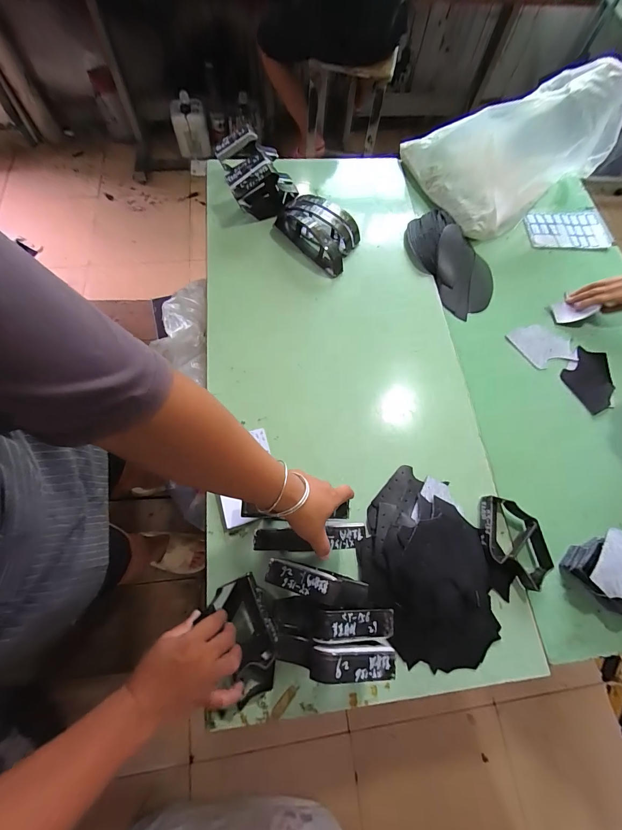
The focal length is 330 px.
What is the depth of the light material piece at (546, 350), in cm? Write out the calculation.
Opposite edges: (509, 331), (574, 366)
Actual size ≈ 16.4 cm
Apparent size = √((574 − 509)² + (366 − 331)²) = 74 px
Distance from the camera = focal length × actual size / apparent size = 330 × 16.4 / 74 = 73.1 cm
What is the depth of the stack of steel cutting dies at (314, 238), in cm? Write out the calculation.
Opposite edges: (277, 215), (343, 271)
Actual size ≈ 20.6 cm
Apparent size = √((343 − 277)² + (271 − 215)²) = 87 px
Distance from the camera = focal length × actual size / apparent size = 330 × 20.6 / 87 = 78.1 cm
